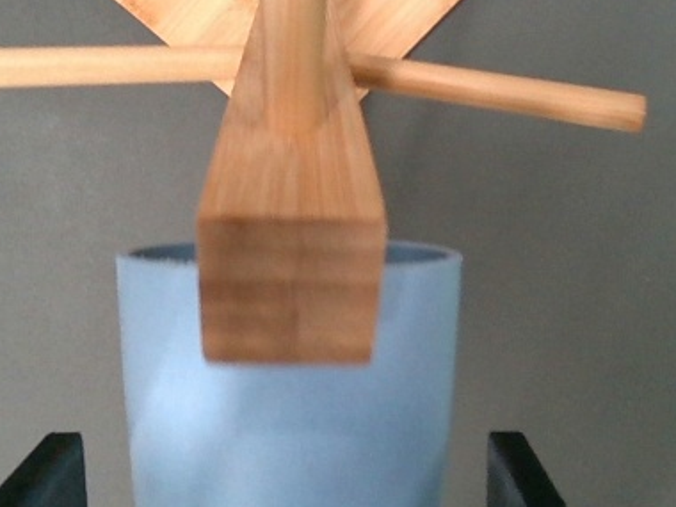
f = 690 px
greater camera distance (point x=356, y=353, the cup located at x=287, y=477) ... the cup located at x=287, y=477
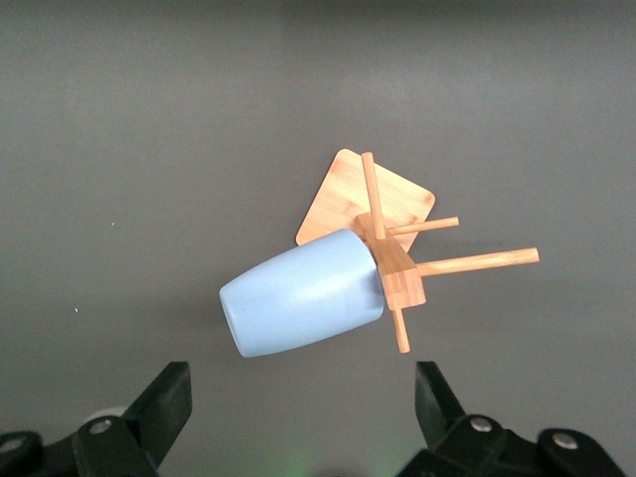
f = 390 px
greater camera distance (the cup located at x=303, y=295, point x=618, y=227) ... point x=618, y=227
